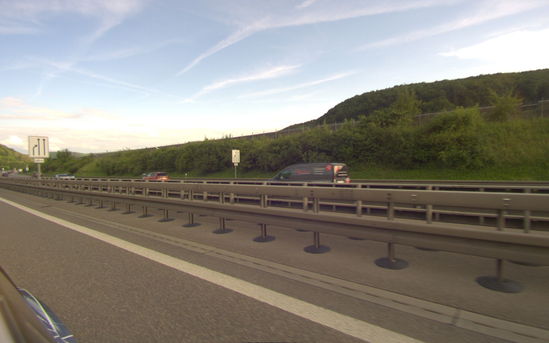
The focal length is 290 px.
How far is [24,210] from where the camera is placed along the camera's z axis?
41.5 ft

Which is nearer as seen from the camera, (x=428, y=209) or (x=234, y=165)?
(x=428, y=209)

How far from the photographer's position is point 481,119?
25.6 meters

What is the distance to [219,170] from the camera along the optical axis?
4374 centimetres

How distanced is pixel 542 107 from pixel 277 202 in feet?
109

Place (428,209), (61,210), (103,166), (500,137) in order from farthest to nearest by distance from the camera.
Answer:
(103,166), (500,137), (61,210), (428,209)

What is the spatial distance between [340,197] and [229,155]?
3817 cm

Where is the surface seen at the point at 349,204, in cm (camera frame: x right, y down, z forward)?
(174, 72, 627)

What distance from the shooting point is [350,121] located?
1340 inches

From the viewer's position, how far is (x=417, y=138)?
26564 millimetres

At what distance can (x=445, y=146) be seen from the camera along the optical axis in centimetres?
2429

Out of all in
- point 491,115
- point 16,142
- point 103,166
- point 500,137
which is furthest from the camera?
point 103,166

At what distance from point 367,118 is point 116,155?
69201mm

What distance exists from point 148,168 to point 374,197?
58.3 m

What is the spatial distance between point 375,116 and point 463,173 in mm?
11094

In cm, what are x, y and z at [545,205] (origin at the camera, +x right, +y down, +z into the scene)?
(300, 37, 310)

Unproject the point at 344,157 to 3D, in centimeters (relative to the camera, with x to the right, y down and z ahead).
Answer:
(801, -134, 3055)

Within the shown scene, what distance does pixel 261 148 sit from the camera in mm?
37831

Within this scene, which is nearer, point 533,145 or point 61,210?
point 61,210

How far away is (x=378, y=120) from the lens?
1211 inches

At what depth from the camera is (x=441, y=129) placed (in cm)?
2617

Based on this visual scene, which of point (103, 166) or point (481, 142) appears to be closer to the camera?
point (481, 142)

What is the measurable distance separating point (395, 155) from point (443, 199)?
25902 millimetres
